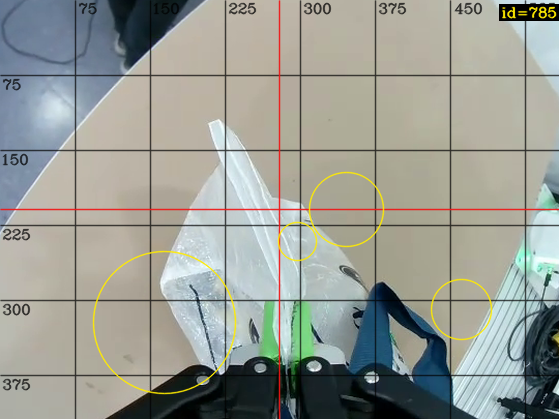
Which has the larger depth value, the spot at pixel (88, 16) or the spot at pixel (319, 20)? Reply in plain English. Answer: The farther one is the spot at pixel (88, 16).
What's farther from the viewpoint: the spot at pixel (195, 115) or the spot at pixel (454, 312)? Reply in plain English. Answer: The spot at pixel (454, 312) is the farther one.
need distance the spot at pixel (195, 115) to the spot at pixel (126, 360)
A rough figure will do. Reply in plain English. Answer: About 264mm, straight-line.
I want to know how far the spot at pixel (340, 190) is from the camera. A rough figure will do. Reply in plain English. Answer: 429mm or so.
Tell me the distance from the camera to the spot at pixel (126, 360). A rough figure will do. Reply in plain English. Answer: Estimated at 343mm.
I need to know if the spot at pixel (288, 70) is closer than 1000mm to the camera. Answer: yes
